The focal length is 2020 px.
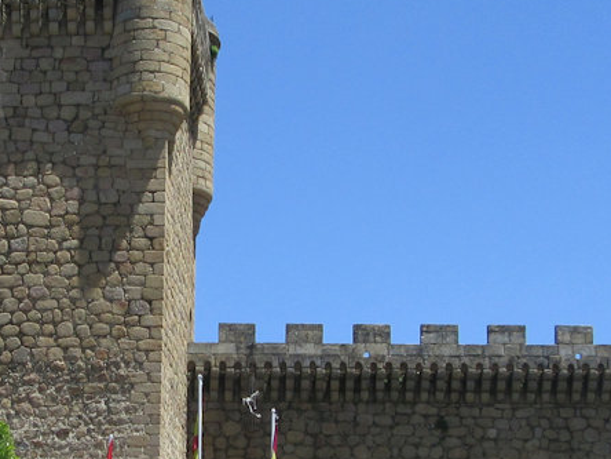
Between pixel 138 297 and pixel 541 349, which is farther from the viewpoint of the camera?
pixel 541 349

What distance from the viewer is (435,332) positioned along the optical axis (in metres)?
43.2

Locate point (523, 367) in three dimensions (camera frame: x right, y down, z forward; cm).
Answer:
(456, 289, 4302)

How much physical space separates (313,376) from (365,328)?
1554 mm

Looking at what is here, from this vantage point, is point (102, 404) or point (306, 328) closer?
point (102, 404)

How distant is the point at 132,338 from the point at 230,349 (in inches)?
268

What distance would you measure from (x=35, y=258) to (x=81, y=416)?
303 cm

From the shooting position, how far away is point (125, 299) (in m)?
36.2

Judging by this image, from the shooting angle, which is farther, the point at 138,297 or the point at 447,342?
the point at 447,342

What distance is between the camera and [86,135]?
3691cm

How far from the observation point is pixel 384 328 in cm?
4307

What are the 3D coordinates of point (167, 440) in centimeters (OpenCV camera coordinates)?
(-253, 385, 3686)

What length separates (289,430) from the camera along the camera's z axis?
140 ft

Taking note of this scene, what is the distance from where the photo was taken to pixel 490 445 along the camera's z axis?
42920 millimetres

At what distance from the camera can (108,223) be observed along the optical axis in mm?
36457

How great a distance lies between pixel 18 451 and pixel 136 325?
10.0 feet

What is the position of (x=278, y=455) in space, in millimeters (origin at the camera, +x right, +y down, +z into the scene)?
(-570, 4722, 42414)

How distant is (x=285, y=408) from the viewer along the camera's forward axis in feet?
140

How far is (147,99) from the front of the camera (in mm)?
36462

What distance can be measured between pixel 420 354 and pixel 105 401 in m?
9.38

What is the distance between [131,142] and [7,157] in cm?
230
